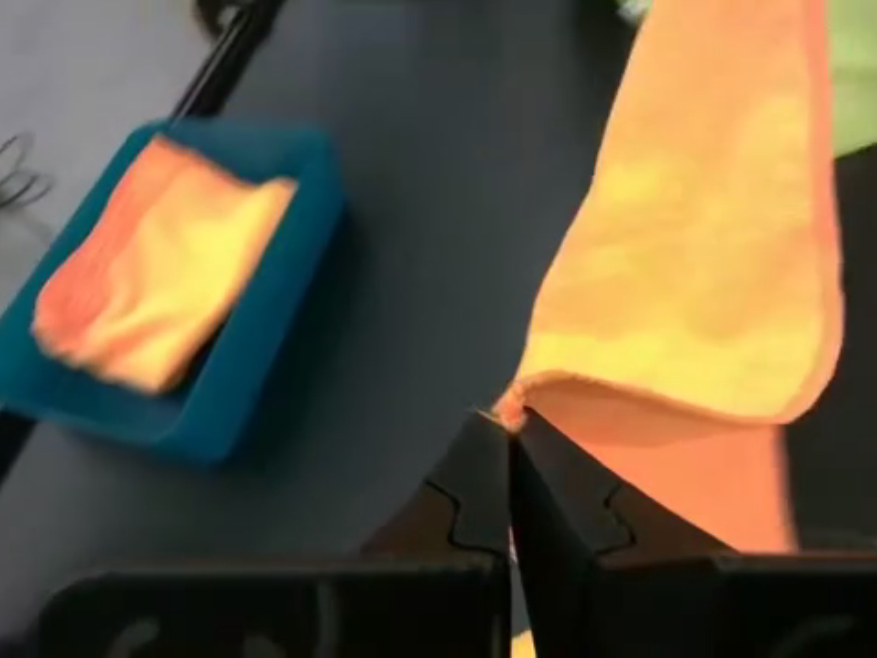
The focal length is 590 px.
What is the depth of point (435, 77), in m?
0.55
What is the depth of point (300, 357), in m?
0.42
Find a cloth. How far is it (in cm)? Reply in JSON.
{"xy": [137, 298], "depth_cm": 45.1}
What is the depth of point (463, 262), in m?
0.43
